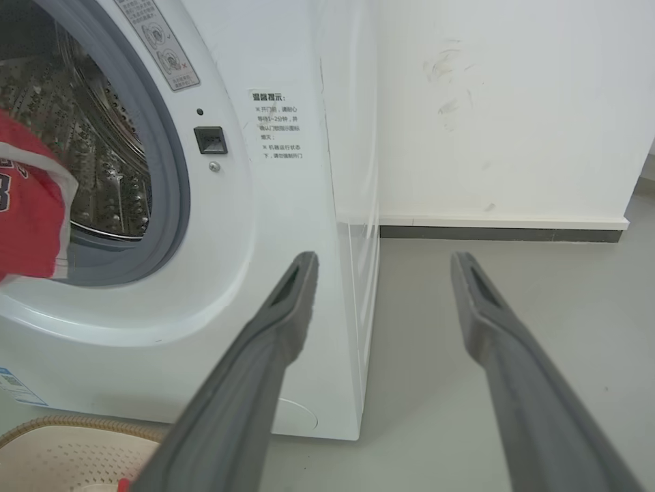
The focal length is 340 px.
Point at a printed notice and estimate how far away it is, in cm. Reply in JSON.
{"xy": [278, 121], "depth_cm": 24.3}
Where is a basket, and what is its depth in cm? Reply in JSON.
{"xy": [63, 453], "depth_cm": 44.0}
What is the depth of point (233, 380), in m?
0.069
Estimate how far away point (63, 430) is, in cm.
42.2
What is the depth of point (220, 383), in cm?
6.8
